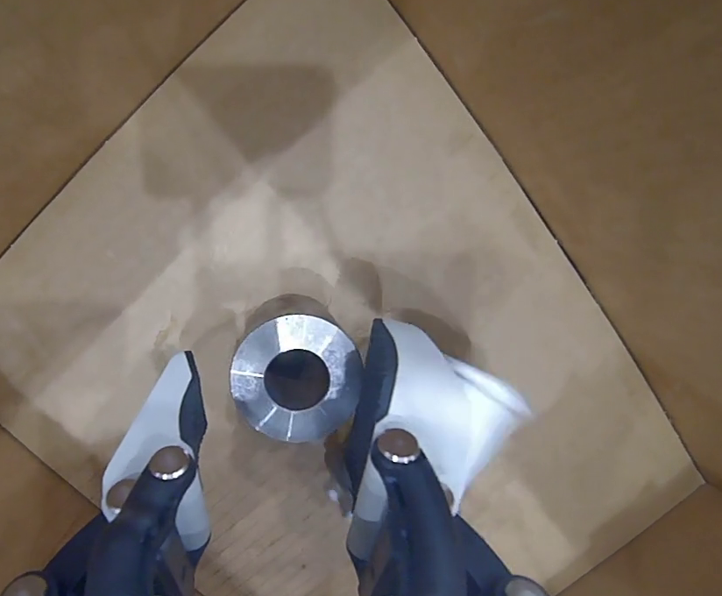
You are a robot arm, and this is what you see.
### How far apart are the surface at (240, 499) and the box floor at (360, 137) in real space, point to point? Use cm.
15.7 cm

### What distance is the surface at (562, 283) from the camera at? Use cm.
18.0 cm

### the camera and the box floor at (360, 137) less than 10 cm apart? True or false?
false

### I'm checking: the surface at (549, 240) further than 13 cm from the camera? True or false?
true

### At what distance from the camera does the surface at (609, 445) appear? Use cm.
19.9 cm

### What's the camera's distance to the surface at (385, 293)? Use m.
0.171 m

